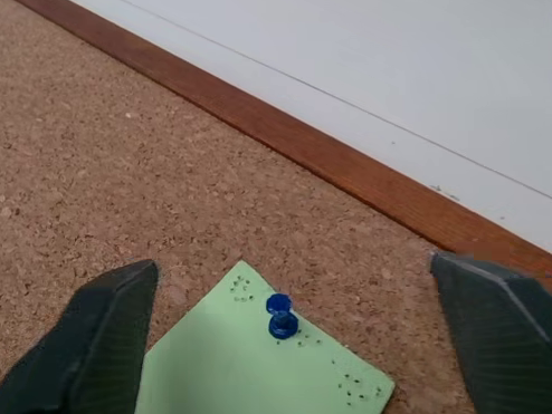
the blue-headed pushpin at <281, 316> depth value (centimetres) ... 10.5
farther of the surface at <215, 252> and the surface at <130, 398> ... surface at <215, 252>
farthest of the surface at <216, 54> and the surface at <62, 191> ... surface at <216, 54>
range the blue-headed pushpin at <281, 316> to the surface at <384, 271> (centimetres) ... 3.5
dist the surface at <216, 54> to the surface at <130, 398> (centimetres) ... 17.9
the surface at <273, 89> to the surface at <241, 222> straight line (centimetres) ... 8.6
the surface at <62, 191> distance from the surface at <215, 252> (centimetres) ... 5.7
